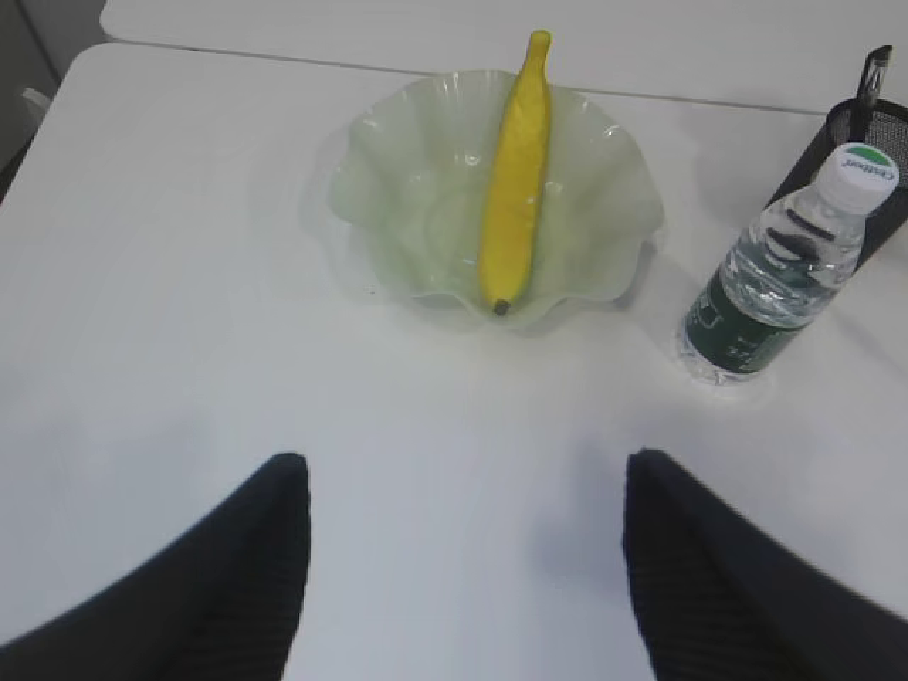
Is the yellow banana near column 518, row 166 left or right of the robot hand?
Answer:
right
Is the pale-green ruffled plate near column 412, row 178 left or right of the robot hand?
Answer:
left
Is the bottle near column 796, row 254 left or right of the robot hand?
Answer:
right
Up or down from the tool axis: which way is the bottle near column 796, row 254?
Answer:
down
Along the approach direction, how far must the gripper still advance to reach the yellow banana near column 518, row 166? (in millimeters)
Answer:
389 millimeters
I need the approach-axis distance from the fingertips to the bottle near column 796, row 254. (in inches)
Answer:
9.6 inches
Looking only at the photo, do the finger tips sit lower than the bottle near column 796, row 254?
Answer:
yes
